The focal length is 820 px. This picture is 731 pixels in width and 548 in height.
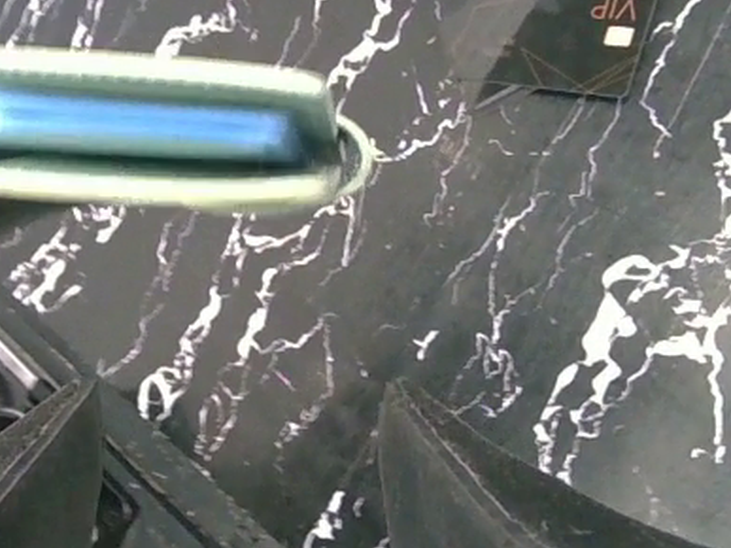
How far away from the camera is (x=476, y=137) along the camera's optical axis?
420mm

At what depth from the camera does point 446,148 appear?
425mm

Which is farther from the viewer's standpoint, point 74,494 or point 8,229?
point 8,229

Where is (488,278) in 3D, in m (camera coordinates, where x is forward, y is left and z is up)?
(0.404, -0.057, -0.002)

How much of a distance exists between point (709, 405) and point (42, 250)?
42.0 centimetres

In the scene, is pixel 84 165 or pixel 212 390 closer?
pixel 84 165

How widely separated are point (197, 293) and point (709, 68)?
0.286m

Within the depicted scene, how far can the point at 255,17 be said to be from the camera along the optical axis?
19.55 inches

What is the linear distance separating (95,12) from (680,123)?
397mm

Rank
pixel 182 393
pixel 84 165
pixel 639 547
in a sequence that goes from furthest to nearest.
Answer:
1. pixel 182 393
2. pixel 84 165
3. pixel 639 547

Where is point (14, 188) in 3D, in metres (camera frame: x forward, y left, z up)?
(0.124, 0.056, 0.014)

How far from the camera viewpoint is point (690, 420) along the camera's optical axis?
35.6cm

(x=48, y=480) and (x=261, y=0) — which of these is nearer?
(x=48, y=480)

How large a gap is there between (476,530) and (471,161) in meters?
0.339

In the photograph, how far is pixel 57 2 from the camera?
58.6cm

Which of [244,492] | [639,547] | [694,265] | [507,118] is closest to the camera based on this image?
[639,547]

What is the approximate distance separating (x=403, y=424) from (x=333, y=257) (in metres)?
0.313

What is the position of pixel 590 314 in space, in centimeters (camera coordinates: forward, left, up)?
(38.0, -9.8, -1.8)

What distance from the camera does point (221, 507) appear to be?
1.481ft

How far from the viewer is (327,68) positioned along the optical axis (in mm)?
466

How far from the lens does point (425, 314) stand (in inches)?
16.32

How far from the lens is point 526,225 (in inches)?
15.78

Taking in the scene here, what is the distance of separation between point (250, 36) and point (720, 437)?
0.332 metres
